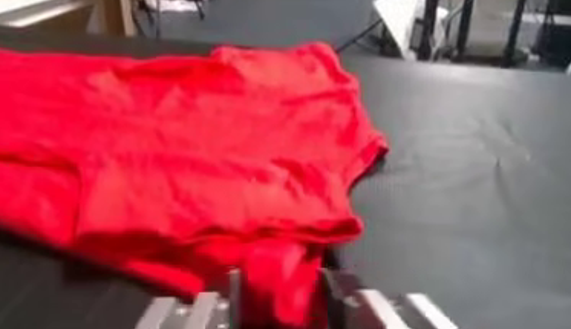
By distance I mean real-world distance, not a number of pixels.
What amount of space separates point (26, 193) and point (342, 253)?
0.189 m

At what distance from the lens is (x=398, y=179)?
357 mm

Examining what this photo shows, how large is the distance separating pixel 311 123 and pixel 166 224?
196 millimetres

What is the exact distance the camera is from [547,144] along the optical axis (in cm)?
41.3

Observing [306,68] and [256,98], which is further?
[306,68]

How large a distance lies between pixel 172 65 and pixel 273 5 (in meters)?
4.541

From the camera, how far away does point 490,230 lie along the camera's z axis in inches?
12.15

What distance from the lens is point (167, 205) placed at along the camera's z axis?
10.60 inches

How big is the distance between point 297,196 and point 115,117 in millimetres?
203

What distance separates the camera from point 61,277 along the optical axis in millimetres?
257

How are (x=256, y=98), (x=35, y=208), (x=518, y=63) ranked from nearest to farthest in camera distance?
(x=35, y=208), (x=256, y=98), (x=518, y=63)

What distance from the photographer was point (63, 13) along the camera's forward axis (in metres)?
1.193

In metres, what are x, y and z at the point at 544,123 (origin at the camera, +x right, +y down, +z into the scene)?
(0.224, -0.036, 0.450)

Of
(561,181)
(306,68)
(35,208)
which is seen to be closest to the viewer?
(35,208)

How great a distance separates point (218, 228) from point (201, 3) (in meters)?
4.755

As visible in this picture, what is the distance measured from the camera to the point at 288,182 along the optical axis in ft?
0.967

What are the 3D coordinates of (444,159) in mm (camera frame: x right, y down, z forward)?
(119, -3, 384)

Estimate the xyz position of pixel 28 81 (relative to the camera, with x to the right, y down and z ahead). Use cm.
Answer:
(-24.8, -8.0, 47.2)

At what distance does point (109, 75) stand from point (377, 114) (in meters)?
0.262

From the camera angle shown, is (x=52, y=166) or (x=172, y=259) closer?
(x=172, y=259)

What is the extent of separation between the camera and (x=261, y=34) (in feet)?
12.775

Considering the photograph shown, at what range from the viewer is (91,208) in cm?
26.3

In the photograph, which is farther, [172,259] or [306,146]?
[306,146]
